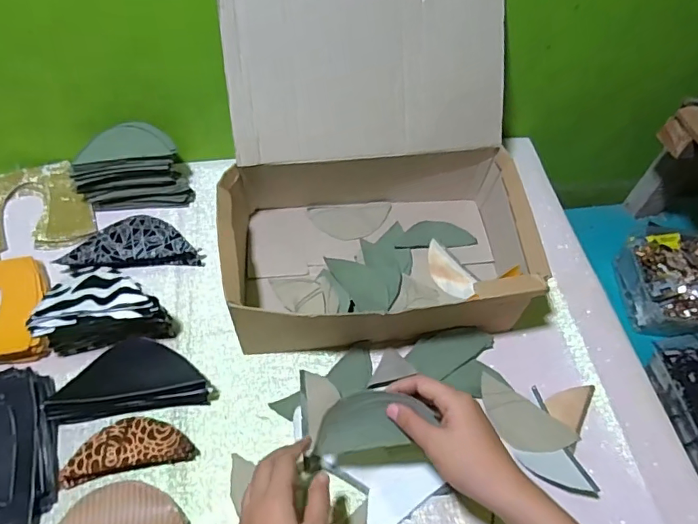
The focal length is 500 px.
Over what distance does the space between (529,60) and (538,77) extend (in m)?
0.07

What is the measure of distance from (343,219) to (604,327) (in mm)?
338

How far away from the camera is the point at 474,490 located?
1.209 feet

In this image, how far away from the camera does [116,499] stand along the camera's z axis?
0.45 meters

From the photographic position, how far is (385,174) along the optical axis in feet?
2.14

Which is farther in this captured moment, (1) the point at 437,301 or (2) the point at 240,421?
(1) the point at 437,301

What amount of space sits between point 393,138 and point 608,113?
16.59 inches

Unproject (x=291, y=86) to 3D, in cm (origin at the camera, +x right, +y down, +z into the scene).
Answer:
(-6.5, -19.6, 54.9)

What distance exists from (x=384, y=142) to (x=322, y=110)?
81 mm

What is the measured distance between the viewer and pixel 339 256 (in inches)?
24.65

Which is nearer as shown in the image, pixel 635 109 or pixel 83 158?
pixel 83 158

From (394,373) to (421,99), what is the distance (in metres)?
0.32

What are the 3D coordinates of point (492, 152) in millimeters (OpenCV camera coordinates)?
(176, -135, 603)

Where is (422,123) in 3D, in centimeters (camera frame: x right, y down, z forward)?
(8.8, -16.5, 58.5)

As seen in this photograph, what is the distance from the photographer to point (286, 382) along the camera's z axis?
53.4cm

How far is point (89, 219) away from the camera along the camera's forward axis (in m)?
0.63

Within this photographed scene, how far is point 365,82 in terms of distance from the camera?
560 mm

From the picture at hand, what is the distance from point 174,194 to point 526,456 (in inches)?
20.24

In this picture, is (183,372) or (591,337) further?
(591,337)

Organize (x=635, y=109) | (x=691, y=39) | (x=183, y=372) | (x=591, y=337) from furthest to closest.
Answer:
1. (x=635, y=109)
2. (x=691, y=39)
3. (x=591, y=337)
4. (x=183, y=372)

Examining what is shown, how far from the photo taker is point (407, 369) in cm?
53.1

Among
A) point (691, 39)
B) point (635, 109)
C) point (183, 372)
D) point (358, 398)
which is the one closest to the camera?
point (358, 398)

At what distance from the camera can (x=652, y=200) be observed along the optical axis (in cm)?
81.9
